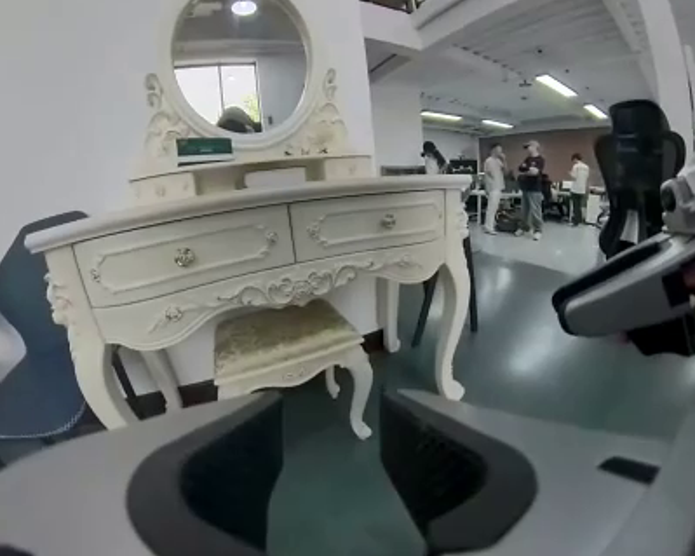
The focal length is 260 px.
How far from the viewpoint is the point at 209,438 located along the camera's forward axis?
5.3 cm

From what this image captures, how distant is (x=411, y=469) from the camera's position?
7.8cm

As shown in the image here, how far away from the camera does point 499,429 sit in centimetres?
6.3

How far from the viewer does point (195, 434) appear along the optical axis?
0.053m

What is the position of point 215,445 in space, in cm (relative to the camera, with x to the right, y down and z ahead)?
(-3.1, 4.1, 5.3)

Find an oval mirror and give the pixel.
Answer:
(239, 58)

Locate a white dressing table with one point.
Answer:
(276, 248)

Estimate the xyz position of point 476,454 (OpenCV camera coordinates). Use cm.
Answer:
(3.2, 4.3, 5.5)

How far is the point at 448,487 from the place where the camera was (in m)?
0.063

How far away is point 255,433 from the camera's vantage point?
2.73 inches

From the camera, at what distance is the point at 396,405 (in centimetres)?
8.3

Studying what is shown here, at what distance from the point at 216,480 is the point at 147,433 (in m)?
0.021

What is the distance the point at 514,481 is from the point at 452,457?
0.021 m

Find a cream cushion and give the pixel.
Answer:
[279, 344]

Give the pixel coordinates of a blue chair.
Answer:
(33, 382)

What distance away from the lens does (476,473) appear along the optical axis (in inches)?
2.10
